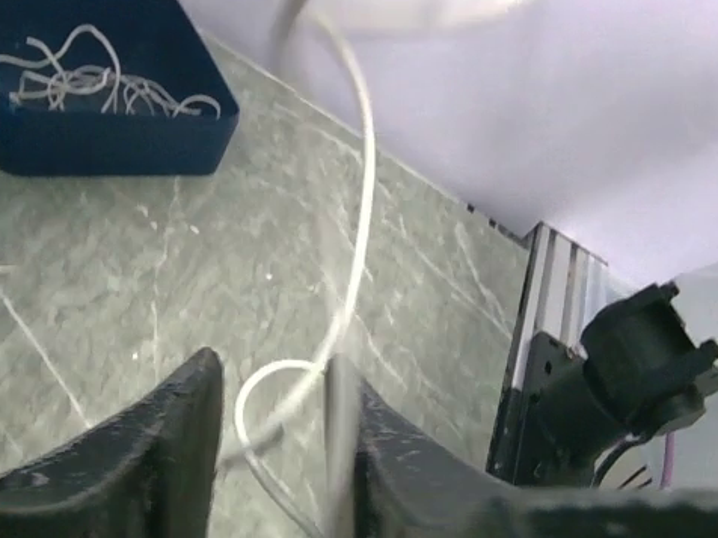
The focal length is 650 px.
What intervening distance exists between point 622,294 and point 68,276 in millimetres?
588

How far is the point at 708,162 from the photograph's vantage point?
678mm

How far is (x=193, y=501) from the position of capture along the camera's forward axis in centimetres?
10.0

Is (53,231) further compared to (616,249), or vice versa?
(616,249)

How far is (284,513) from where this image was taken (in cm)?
38.0

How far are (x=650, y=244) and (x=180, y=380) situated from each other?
0.72 m

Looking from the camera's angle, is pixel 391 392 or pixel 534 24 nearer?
pixel 391 392

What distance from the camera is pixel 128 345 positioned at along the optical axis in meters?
0.40

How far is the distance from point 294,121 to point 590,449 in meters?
0.41

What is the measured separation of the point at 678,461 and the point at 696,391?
0.666 feet

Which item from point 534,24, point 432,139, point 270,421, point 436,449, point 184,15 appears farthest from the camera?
point 432,139

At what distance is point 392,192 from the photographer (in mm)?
664

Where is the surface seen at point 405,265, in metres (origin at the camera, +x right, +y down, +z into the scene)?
(0.040, -0.002, 0.594)

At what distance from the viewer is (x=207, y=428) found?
0.371 ft

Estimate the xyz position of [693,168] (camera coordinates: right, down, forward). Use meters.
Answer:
(0.333, -0.101, 0.686)

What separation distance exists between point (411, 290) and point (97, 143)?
0.28m

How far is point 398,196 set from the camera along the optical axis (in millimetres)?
665

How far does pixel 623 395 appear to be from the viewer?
45.2 centimetres

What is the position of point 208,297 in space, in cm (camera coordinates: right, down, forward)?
(-10.8, 2.1, 45.9)

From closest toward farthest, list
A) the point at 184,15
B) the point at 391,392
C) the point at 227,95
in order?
the point at 391,392, the point at 227,95, the point at 184,15

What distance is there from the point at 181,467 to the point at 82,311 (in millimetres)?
345

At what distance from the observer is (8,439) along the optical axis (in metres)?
0.33

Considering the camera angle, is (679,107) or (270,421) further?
(679,107)
